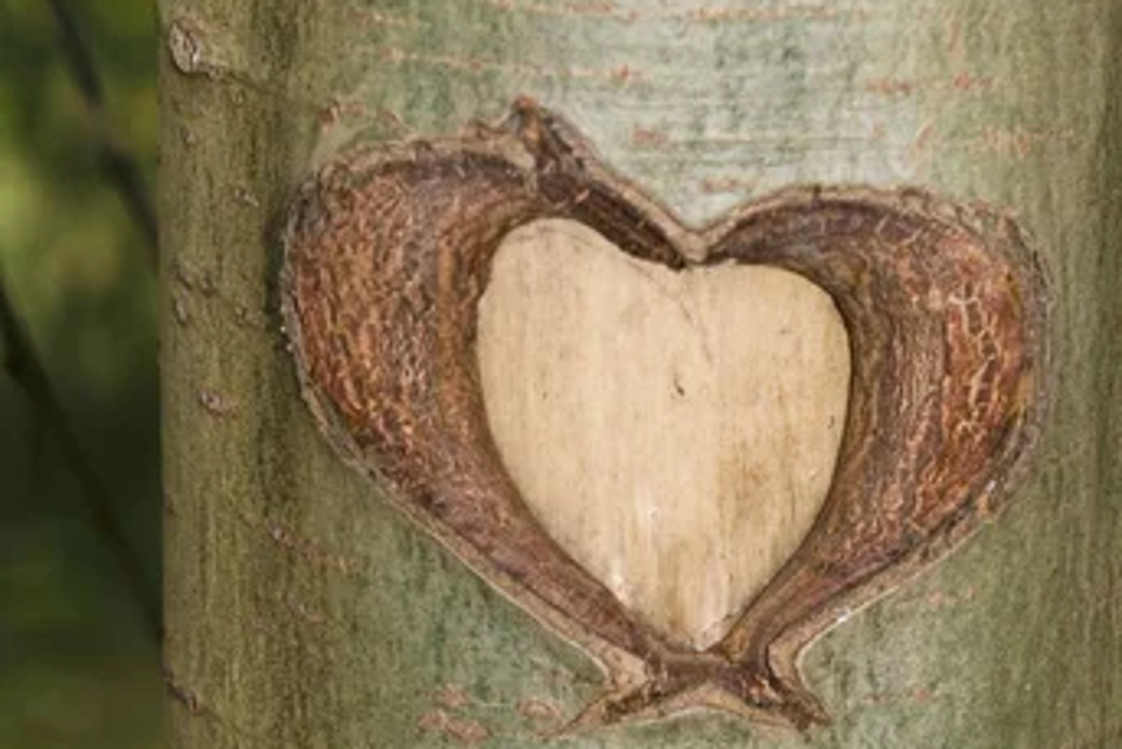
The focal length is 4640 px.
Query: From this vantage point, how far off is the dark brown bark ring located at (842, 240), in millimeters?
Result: 861
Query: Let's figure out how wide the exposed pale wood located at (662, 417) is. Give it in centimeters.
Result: 6.8
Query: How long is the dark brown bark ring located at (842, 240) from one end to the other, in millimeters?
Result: 140
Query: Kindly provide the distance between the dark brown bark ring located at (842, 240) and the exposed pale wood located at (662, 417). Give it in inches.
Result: 1.9
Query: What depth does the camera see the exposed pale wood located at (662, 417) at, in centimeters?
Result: 87.4
